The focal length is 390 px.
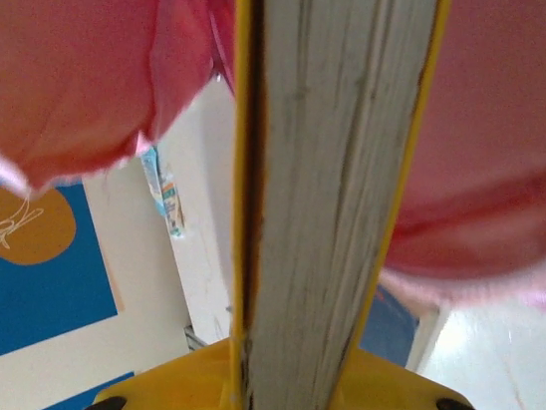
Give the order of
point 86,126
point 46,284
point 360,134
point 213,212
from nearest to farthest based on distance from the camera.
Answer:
point 360,134 < point 86,126 < point 213,212 < point 46,284

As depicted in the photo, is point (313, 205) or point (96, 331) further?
point (96, 331)

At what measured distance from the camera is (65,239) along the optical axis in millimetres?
759

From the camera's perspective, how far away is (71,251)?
763mm

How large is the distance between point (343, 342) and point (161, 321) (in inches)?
33.56

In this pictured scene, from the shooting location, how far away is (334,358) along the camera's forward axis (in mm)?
62

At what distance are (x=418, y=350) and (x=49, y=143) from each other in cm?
26.4

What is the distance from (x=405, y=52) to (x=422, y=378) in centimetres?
5.5

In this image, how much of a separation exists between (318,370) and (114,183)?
0.823 meters

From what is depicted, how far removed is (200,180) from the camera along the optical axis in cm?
57.3

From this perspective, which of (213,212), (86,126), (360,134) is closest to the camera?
(360,134)

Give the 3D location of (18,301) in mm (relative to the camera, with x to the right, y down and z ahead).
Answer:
(-471, 179, 713)

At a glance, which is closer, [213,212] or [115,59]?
[115,59]

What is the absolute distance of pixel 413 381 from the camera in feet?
0.226

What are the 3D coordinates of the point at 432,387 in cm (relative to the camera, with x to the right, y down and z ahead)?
(2.8, 3.2, 6.7)

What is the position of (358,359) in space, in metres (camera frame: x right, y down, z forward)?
(0.017, 0.030, 0.076)

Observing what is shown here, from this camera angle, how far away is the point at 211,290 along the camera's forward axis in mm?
648

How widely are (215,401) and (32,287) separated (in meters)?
0.804

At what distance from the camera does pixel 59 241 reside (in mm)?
753

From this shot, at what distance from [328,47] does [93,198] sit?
828 mm

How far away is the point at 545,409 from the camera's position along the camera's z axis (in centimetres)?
20.9

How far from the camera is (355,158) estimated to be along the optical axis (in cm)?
5.4

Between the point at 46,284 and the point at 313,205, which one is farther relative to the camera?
the point at 46,284
